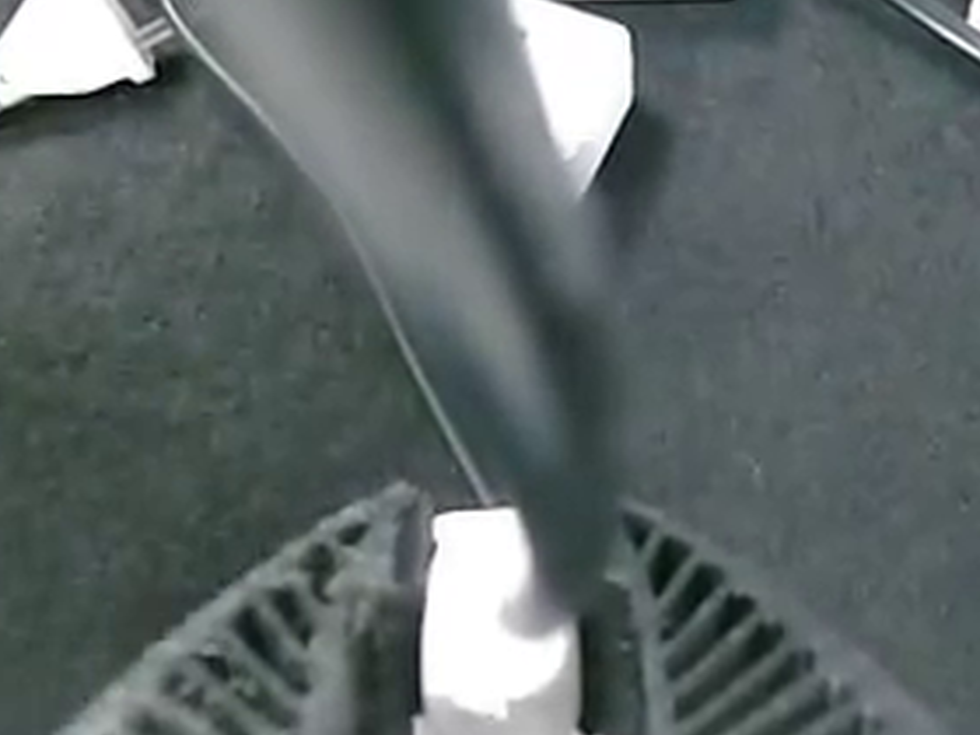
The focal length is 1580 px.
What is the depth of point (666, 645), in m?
0.109
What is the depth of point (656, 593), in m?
0.117
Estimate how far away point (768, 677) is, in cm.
10.4
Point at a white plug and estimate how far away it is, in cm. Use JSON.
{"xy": [505, 705], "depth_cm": 11.9}
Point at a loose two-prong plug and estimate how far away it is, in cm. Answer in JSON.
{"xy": [43, 71], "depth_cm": 28.4}
